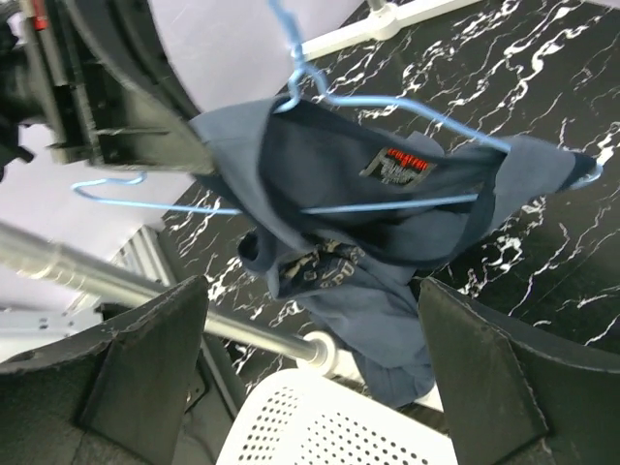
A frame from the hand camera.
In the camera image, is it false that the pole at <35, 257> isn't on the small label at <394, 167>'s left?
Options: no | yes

yes

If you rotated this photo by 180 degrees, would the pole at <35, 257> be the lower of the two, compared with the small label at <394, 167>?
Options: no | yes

no

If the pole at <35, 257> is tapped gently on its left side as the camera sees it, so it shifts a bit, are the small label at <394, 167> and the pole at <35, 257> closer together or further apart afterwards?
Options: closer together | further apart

closer together

